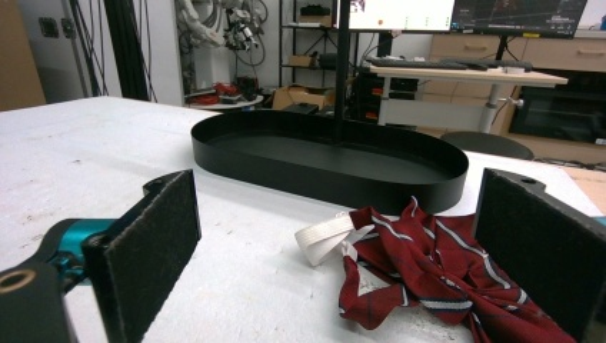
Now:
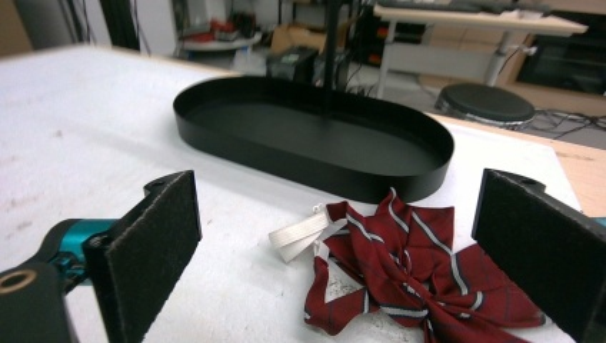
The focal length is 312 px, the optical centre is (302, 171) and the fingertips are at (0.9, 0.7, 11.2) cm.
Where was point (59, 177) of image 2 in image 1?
[77, 196]
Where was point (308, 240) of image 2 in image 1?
[336, 239]
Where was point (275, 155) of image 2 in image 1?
[293, 170]
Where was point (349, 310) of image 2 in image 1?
[389, 301]
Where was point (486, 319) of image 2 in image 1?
[536, 312]
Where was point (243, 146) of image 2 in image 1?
[261, 164]
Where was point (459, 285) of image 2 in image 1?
[498, 281]
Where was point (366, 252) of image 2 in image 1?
[398, 249]
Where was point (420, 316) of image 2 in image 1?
[465, 308]
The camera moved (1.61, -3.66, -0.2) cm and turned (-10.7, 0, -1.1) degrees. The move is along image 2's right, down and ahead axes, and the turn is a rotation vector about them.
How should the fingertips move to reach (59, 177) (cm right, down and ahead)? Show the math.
In image 1: (77, 196)
Lens distortion: small
Corrected for the turn = (77, 196) rotated by (10.7, 0, 1.1) degrees = (76, 133)
Shift in y = 133 − 177 = -44 px
Pixels from centre = 133 − 171 = -38 px
Depth = (focal length × move down − pixels from centre × move ahead) / shift = (312 × (-3.66) − (-38) × (-0.2)) / (-44) = (-1141.92 − 7.6) / (-44) = -1149.52 / (-44) = 26.1 cm
Right of the camera ≈ -20.6 cm
Down from the camera ≈ 0.6 cm
From the fingertips = (right, down, depth) − fingertips = (-20.6, 0.6, 26.1) − (0.9, 0.7, 11.2) = (-21.5, -0.1, 14.9) cm
Between the fingers? no
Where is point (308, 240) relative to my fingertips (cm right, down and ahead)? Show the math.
In image 1: (336, 239)
Lens distortion: small
Corrected for the turn = (336, 239) rotated by (10.7, 0, 1.1) degrees = (334, 180)
Shift in y = 180 − 240 = -60 px
Pixels from centre = 180 − 171 = 9 px
Depth = (focal length × move down − pixels from centre × move ahead) / shift = (312 × (-3.66) − 9 × (-0.2)) / (-60) = (-1141.92 − (-1.8)) / (-60) = -1140.12 / (-60) = 19.0 cm
Right of the camera = (x − centre x) × depth / focal length = (308 − 302) × 19.0 / 312 = 0.4 cm
Down from the camera = (y − centre y) × depth / focal length = (240 − 171) × 19.0 / 312 = 4.2 cm
From the fingertips = (right, down, depth) − fingertips = (0.4, 4.2, 19.0) − (0.9, 0.7, 11.2) = (-0.5, 3.5, 7.8) cm
Between the fingers? no
